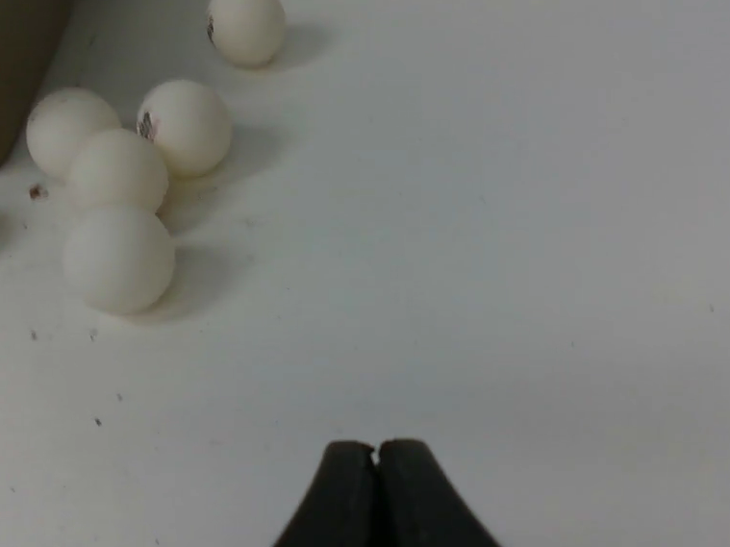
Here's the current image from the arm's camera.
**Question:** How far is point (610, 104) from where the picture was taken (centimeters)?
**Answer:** 40.0

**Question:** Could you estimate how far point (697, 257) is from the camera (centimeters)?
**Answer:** 32.7

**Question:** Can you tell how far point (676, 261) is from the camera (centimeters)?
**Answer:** 32.6

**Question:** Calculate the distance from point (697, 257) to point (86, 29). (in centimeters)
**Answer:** 35.7

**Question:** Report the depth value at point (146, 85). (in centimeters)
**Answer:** 44.9

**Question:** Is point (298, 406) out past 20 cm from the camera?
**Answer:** yes

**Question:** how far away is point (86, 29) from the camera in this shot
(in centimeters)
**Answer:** 49.9

